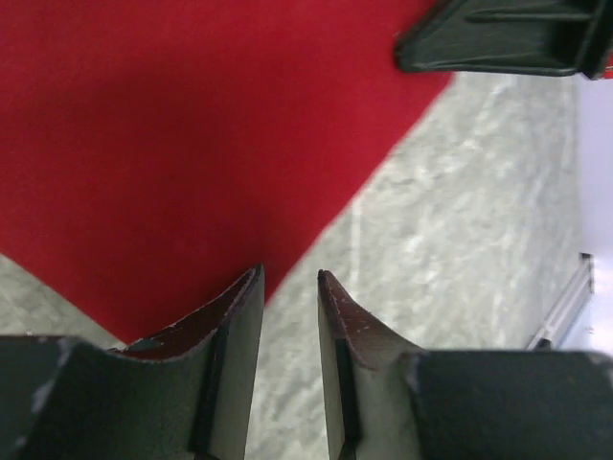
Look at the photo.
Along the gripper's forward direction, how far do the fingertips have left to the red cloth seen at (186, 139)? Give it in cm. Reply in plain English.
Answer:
Still 3.9 centimetres.
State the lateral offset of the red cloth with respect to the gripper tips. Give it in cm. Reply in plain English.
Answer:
4.1 centimetres to the left or so.
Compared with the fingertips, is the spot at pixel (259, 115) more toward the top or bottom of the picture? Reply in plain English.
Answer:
The spot at pixel (259, 115) is nearer the top of the picture than the fingertips.
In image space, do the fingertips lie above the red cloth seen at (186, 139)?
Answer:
No.
